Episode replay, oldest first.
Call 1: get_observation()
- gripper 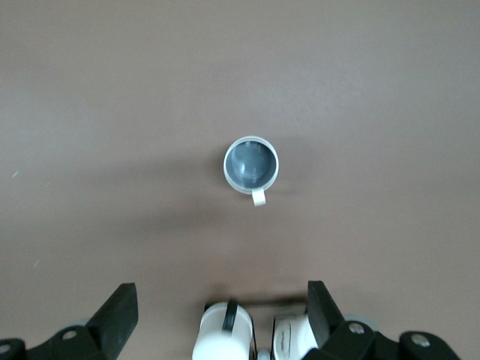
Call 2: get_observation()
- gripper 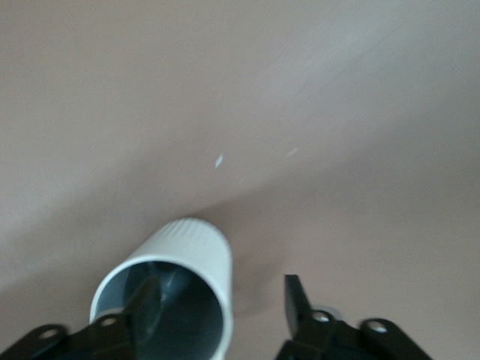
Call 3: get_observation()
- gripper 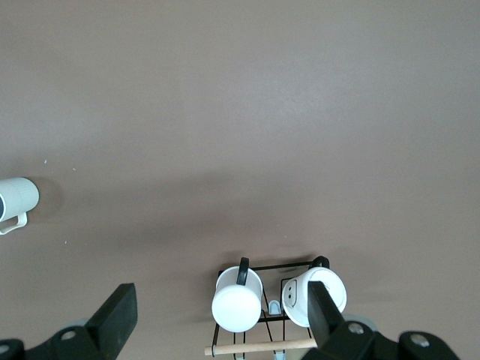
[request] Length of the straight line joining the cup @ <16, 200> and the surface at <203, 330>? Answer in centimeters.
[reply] The surface at <203, 330> lies at a distance from the cup @ <16, 200> of about 49.3 cm.
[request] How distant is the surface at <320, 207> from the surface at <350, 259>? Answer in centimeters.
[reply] From the surface at <350, 259> to the surface at <320, 207> it is 13.7 cm.
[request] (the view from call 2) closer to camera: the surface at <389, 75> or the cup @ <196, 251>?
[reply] Out of the surface at <389, 75> and the cup @ <196, 251>, closest to the camera is the cup @ <196, 251>.
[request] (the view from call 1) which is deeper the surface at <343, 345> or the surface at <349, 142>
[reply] When the surface at <343, 345> and the surface at <349, 142> are compared by camera distance, the farther is the surface at <349, 142>.
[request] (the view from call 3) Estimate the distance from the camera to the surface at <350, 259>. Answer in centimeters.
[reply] The surface at <350, 259> sits 64.2 cm from the camera.
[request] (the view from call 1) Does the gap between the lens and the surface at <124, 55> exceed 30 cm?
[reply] yes
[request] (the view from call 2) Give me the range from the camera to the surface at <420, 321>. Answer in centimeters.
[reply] The distance between the camera and the surface at <420, 321> comes out to 27.1 cm.
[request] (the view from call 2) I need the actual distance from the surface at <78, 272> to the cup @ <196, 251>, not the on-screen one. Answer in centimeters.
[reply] Measured in 3D, the distance from the surface at <78, 272> to the cup @ <196, 251> is 14.4 cm.
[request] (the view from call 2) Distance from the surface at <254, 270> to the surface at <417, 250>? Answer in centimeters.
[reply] The vector from the surface at <417, 250> to the surface at <254, 270> has a length of 15.0 cm.
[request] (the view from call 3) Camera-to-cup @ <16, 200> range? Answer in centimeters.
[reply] The distance between the lens and the cup @ <16, 200> is 57.3 cm.
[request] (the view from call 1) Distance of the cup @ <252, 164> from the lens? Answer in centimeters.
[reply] The range from the camera to the cup @ <252, 164> is 51.6 cm.
